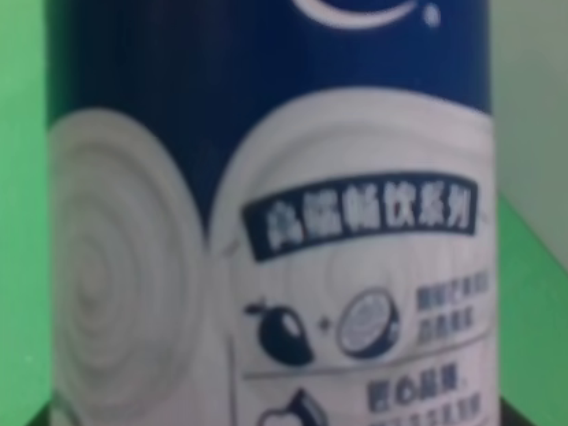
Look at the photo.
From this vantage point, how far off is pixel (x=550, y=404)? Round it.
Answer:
It's about 11 centimeters away.
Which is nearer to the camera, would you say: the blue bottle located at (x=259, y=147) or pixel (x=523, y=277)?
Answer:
Should be the blue bottle located at (x=259, y=147).
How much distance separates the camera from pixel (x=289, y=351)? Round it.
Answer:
About 8 centimeters from the camera.
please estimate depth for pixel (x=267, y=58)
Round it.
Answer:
Somewhere near 8 centimeters.
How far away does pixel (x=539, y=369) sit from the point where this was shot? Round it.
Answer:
Pixel (x=539, y=369) sits about 49 centimeters away.
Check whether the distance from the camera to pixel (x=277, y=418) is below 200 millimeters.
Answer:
Yes
